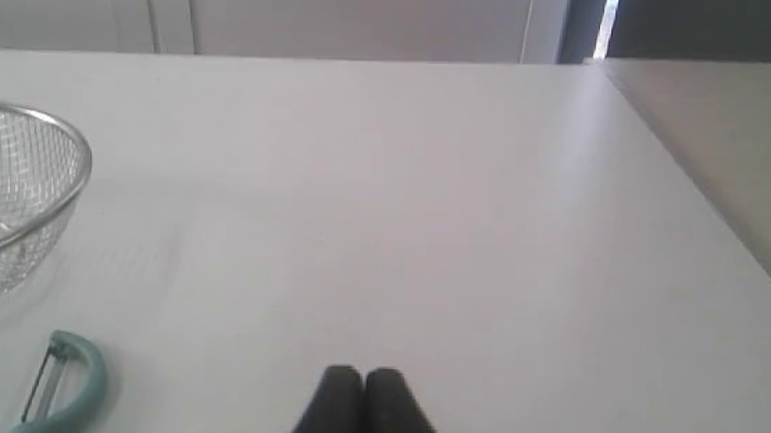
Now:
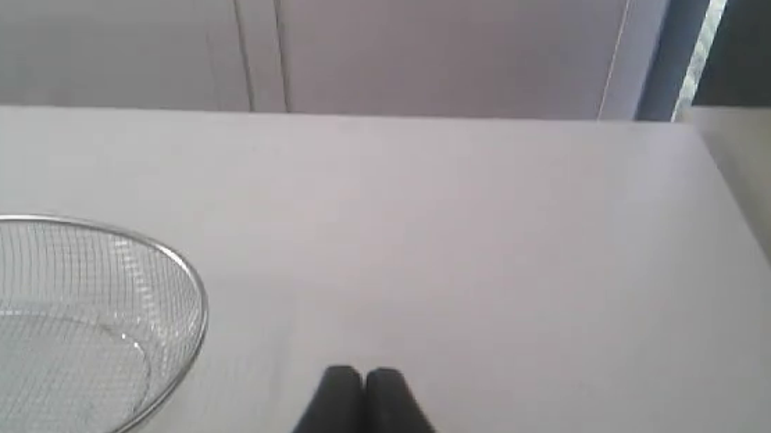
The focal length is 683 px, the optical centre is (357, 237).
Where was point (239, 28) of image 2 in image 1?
[152, 19]
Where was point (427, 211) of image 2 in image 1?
[342, 130]
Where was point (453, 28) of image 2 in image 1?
[369, 25]
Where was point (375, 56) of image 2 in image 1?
[293, 52]
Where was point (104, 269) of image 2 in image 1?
out of view
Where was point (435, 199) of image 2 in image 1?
[350, 121]
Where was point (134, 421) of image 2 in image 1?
out of view
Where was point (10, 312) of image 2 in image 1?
out of view
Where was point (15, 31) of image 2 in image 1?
out of view
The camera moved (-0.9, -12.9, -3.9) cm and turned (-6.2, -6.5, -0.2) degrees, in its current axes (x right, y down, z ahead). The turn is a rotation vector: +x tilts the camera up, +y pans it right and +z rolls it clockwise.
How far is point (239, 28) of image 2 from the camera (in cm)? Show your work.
Same point in image 1: (152, 19)
Lens distortion: small
Corrected for the turn = (152, 19) rotated by (6.2, 6.5, 0.2) degrees = (228, -59)
Shift in y = -59 - 28 = -87 px
Pixels from centre = -59 - 237 = -296 px
Depth = (focal length * move down - pixels from centre * move ahead) / shift = (683 * (-12.9) - (-296) * (-3.9)) / (-87) = (-8810.7 - 1154.4) / (-87) = -9965.1 / (-87) = 114.5 cm
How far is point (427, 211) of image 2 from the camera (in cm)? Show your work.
Same point in image 1: (342, 130)
Lens distortion: small
Corrected for the turn = (342, 130) rotated by (6.2, 6.5, 0.2) degrees = (421, 52)
Shift in y = 52 - 211 = -159 px
Pixels from centre = 52 - 237 = -185 px
Depth = (focal length * move down - pixels from centre * move ahead) / shift = (683 * (-12.9) - (-185) * (-3.9)) / (-159) = (-8810.7 - 721.5) / (-159) = -9532.2 / (-159) = 60.0 cm
